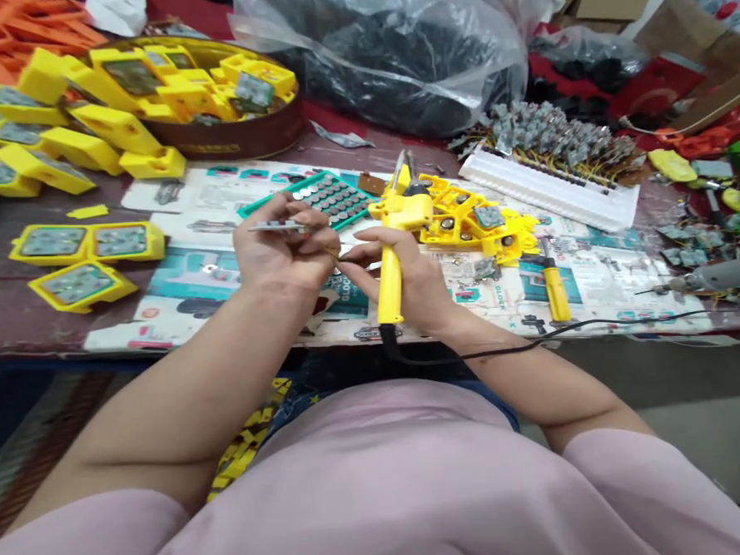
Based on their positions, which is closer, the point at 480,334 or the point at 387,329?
the point at 387,329

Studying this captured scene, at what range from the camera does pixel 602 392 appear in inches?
7.67

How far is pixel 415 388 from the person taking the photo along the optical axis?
35.0cm

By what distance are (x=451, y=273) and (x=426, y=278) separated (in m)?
0.124

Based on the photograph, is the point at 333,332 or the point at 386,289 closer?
the point at 386,289

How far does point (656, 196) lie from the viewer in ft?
1.258

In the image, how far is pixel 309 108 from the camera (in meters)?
0.430

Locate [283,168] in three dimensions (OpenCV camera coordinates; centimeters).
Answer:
(-10.9, -19.1, 37.8)

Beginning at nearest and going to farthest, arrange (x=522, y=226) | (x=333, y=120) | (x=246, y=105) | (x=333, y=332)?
1. (x=333, y=332)
2. (x=522, y=226)
3. (x=246, y=105)
4. (x=333, y=120)

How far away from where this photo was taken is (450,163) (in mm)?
394

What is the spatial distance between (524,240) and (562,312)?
0.134 m

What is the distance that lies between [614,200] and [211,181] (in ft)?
1.876

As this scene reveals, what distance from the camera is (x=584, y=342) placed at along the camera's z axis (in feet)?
2.934

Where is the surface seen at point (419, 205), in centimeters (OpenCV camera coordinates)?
(4.2, -8.0, 21.4)

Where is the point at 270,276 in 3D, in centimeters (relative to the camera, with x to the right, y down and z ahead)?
(-7.0, -0.1, 21.6)

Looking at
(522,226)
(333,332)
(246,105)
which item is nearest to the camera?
(333,332)

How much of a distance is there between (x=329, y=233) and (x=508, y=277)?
0.229 metres

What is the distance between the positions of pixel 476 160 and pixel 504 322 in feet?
1.049

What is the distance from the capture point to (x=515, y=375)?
21.0 cm

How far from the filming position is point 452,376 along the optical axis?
0.387 metres

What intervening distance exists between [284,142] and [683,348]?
166.4 centimetres

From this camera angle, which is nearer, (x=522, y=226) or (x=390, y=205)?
(x=390, y=205)

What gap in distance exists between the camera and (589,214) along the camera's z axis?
33.9 cm
